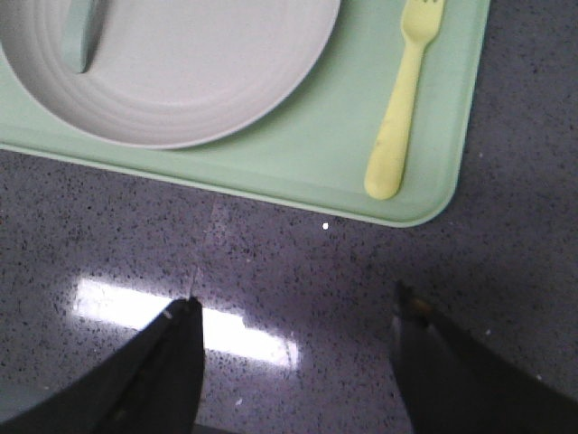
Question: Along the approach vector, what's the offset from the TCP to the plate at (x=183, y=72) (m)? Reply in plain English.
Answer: About 0.216 metres along the axis.

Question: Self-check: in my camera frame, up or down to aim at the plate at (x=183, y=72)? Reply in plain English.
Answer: Shift up.

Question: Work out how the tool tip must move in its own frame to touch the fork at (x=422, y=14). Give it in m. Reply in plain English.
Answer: Approximately 0.084 metres to the right, 0.086 metres up and 0.222 metres forward.

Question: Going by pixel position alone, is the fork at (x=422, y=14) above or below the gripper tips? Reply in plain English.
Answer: The fork at (x=422, y=14) appears above the gripper tips in the picture.

